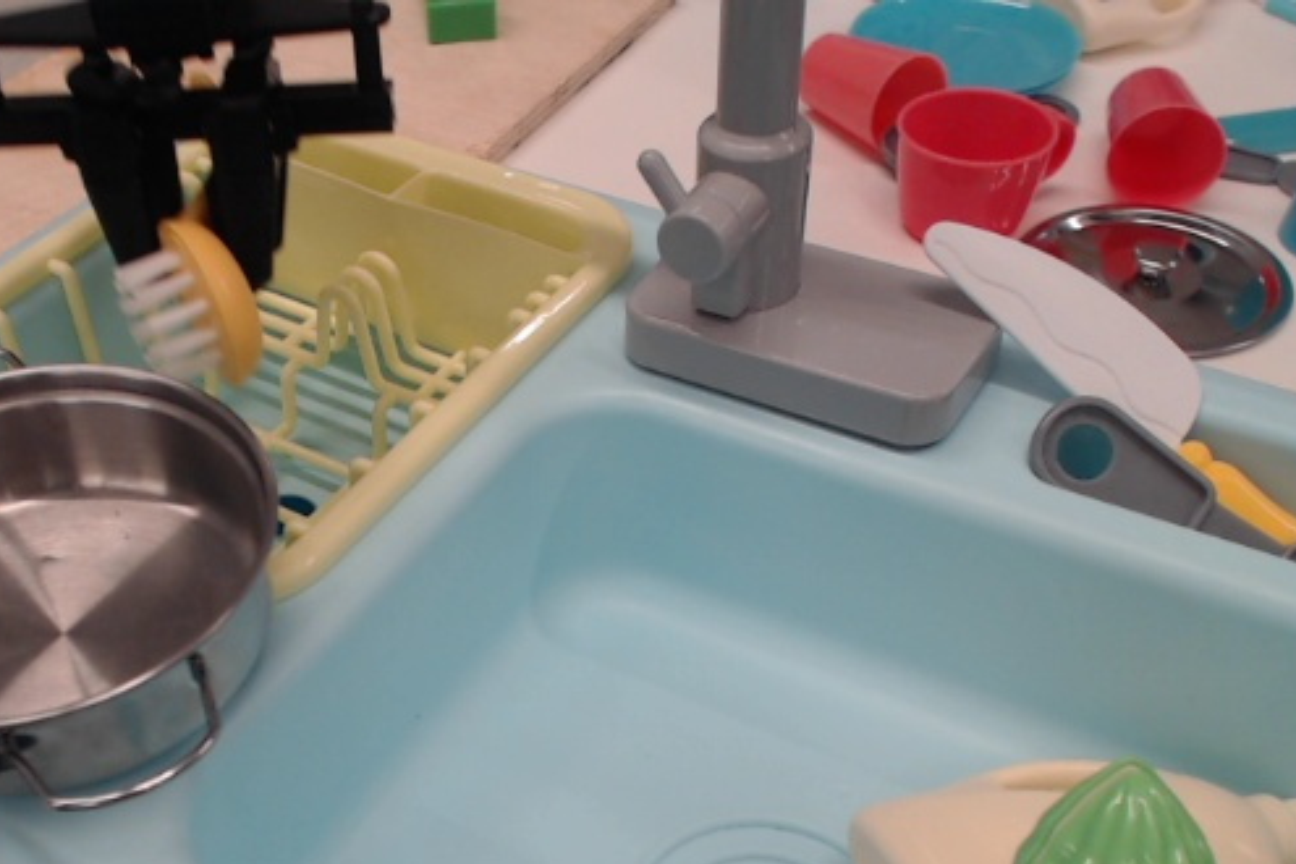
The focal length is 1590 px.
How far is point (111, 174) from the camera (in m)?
0.381
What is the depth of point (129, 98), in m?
0.381
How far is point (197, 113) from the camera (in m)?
0.381
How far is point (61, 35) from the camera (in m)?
0.366
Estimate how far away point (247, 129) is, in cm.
37.3
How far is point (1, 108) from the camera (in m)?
0.382
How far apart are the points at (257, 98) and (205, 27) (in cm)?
1.9
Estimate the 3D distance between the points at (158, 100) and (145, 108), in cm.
0.4
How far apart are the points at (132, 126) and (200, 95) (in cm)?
1.8
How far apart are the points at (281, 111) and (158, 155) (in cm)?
4.0
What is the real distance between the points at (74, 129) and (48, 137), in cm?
1.4
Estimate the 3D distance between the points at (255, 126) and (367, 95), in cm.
2.8
